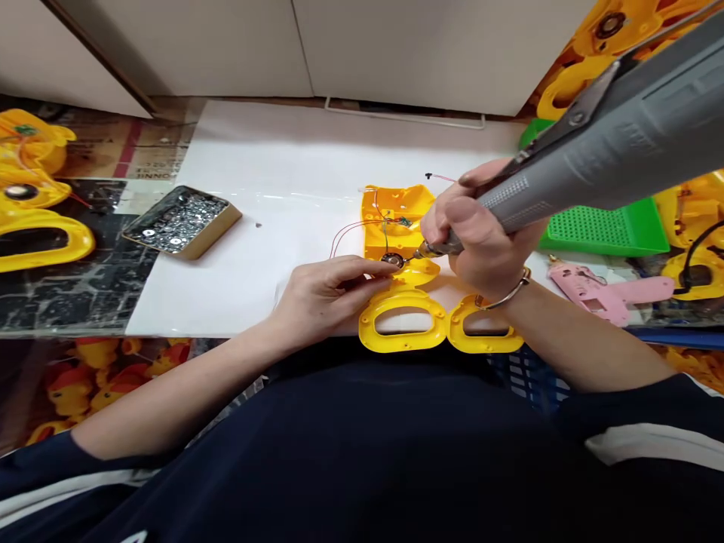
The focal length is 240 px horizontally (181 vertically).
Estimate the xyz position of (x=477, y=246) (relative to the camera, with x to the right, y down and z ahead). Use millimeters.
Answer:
(61, -18, 123)

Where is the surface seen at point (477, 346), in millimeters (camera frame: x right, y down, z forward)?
(113, 97, 226)

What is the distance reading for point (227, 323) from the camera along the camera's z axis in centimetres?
25.2

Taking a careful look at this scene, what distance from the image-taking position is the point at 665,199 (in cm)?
24.9

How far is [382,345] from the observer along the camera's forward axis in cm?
22.9

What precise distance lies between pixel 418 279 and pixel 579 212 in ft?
0.812

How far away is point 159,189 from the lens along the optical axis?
307 mm

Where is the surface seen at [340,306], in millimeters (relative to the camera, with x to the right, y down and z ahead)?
(-16, 37, 199)

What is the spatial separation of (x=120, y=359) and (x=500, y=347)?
3.647 ft

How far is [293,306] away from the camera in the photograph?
192 millimetres

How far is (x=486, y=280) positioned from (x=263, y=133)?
37.2 cm

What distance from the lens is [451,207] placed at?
0.382 ft

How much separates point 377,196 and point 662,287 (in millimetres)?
338

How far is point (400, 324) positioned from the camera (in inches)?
9.85

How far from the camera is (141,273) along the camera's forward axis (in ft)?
0.901

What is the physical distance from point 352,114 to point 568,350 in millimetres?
455

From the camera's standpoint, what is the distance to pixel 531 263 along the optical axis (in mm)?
274

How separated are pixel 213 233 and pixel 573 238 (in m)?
0.414
